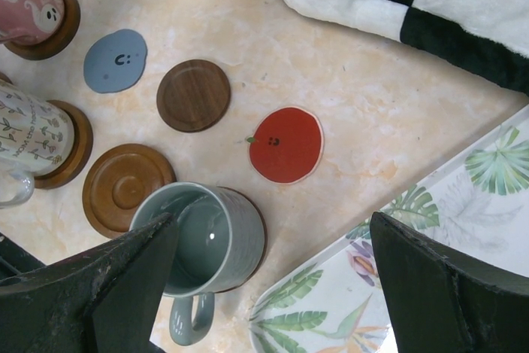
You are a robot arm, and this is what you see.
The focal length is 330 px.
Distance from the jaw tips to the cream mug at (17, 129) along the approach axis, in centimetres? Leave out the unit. 15.1
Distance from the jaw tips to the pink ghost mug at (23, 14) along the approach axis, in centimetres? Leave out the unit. 29.7
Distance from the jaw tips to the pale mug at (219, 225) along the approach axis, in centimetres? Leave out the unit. 10.1
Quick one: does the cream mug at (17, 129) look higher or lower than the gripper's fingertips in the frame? higher
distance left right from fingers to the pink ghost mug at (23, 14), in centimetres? left 29.1
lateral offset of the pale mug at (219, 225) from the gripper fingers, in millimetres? left 62
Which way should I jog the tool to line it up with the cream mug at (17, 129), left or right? left
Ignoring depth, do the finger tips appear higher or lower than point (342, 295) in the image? higher
